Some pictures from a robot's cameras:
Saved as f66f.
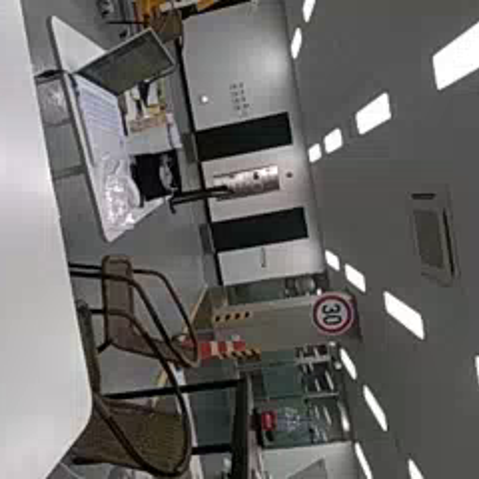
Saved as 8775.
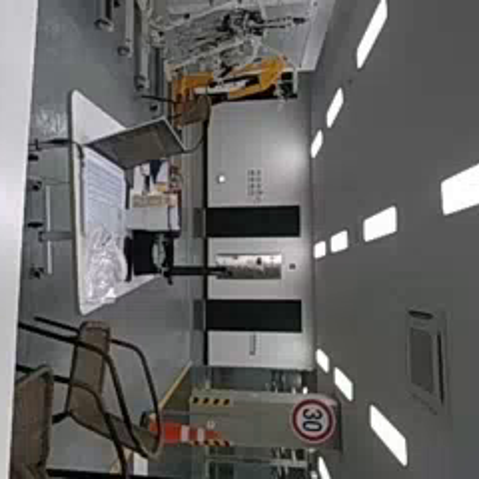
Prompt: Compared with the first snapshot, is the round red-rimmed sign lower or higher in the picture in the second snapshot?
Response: Lower

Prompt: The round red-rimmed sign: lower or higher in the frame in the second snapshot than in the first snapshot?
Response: Lower

